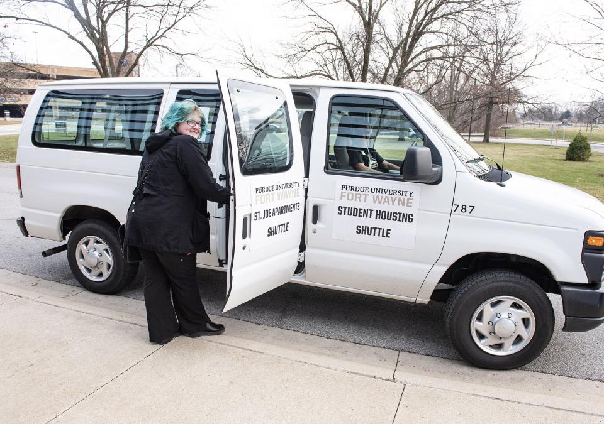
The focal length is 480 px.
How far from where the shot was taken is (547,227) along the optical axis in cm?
347

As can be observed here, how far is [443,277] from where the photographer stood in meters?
3.96

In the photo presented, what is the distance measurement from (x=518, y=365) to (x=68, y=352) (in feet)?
11.2

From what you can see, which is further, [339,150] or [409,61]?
[409,61]

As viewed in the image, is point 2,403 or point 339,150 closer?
point 2,403

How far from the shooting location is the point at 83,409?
2.92 metres

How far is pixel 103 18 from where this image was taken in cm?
1739

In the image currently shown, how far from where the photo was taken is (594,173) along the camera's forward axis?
18.8 meters

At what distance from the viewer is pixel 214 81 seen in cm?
437

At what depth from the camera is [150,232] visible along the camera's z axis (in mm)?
3621

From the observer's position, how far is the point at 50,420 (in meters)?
2.81

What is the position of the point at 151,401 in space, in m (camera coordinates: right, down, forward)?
(-0.95, 1.20, 3.02)

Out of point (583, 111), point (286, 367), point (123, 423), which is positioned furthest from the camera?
point (583, 111)

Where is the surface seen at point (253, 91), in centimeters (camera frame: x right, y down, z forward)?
(-37, -93, 370)

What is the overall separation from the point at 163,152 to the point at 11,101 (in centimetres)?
2627

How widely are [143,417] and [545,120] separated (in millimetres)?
8099

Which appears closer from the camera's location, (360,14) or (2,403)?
(2,403)

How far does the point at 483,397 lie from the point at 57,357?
119 inches

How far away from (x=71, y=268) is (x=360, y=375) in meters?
3.38

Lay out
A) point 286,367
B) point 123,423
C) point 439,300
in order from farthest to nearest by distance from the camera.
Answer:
point 439,300 → point 286,367 → point 123,423

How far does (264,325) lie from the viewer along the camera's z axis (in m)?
4.43

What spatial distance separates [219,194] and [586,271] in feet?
8.86

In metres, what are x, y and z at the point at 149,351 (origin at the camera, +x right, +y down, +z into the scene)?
(-1.17, 1.07, 3.67)
